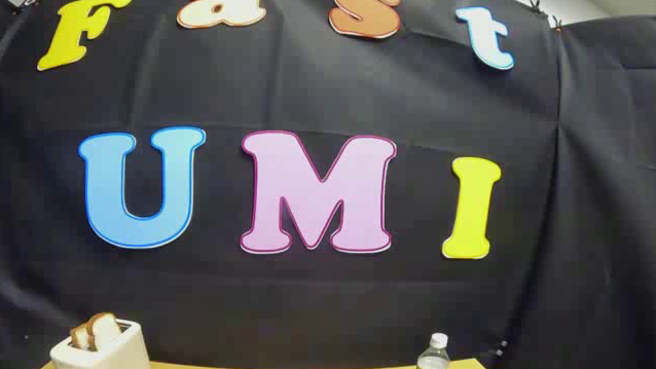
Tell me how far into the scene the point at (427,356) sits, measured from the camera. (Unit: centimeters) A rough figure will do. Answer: 48 cm.
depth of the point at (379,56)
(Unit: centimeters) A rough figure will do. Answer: 82 cm.
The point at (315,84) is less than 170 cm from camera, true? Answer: Yes.
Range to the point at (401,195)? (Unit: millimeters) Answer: 795 mm.
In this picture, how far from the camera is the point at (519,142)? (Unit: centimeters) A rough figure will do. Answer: 86 cm.
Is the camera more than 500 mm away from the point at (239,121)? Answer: Yes.
